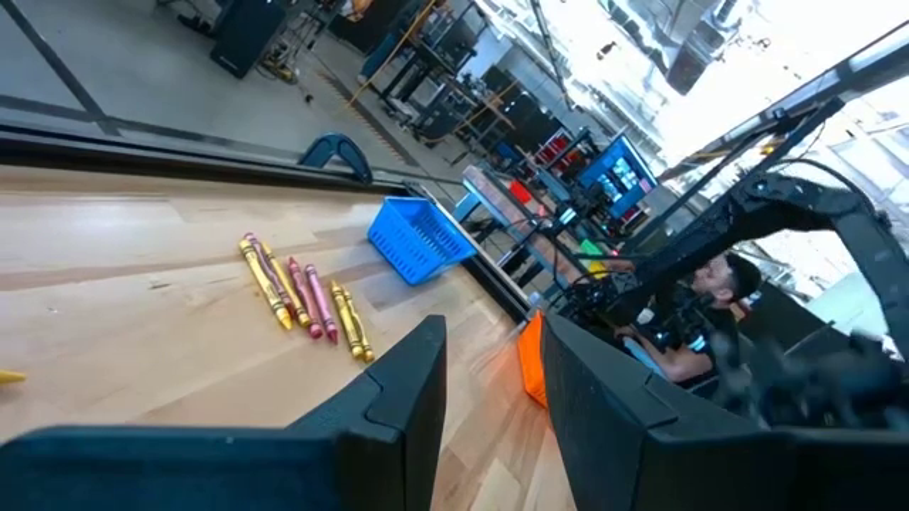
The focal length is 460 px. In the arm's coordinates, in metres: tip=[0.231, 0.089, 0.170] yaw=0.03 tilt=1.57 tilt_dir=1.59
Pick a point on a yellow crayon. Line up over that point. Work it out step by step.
Yellow crayon: pixel (276, 304)
Spot straight below the gripper: below the picture
Error right in the picture ≈ -0.047 m
Error up in the picture ≈ 0.224 m
Picture right, in the arm's axes = (cos(yaw), sin(yaw)) = (cos(0.03), sin(0.03)) = (1.000, 0.030)
Picture up, in the arm's axes = (-sin(yaw), cos(yaw)) = (-0.030, 1.000)
Move = error right × picture right + error up × picture up = -0.047 × (1.000, 0.030) + 0.224 × (-0.030, 1.000) = (-0.054, 0.223) m
Goal = tip + move = (0.231, 0.089) + (-0.054, 0.223) = (0.177, 0.312) m
Length of the move = √((-0.054)² + 0.223²) = 0.229 m
Lined up before the move (within 0.02 m)? 0.229 ≥ 0.02, so no
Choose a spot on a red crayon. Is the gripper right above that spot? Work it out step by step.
Red crayon: pixel (301, 286)
Spot straight below the gripper: below the picture
Error right in the picture ≈ -0.040 m
Error up in the picture ≈ 0.266 m
Picture right, in the arm's axes = (cos(yaw), sin(yaw)) = (cos(0.03), sin(0.03)) = (1.000, 0.030)
Picture up, in the arm's axes = (-sin(yaw), cos(yaw)) = (-0.030, 1.000)
Move = error right × picture right + error up × picture up = -0.040 × (1.000, 0.030) + 0.266 × (-0.030, 1.000) = (-0.048, 0.265) m
Goal = tip + move = (0.231, 0.089) + (-0.048, 0.265) = (0.183, 0.354) m
Length of the move = √((-0.048)² + 0.265²) = 0.269 m
Lined up (within 0.02 m)? 0.269 ≥ 0.02, so no
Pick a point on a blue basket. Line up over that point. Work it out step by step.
Blue basket: pixel (415, 236)
Spot straight below the gripper: below the picture
Error right in the picture ≈ 0.026 m
Error up in the picture ≈ 0.426 m
Picture right, in the arm's axes = (cos(yaw), sin(yaw)) = (cos(0.03), sin(0.03)) = (1.000, 0.030)
Picture up, in the arm's axes = (-sin(yaw), cos(yaw)) = (-0.030, 1.000)
Move = error right × picture right + error up × picture up = 0.026 × (1.000, 0.030) + 0.426 × (-0.030, 1.000) = (0.013, 0.427) m
Goal = tip + move = (0.231, 0.089) + (0.013, 0.427) = (0.244, 0.516) m
Length of the move = √(0.013² + 0.427²) = 0.427 m
Lined up before the move (within 0.02 m)? 0.427 ≥ 0.02, so no
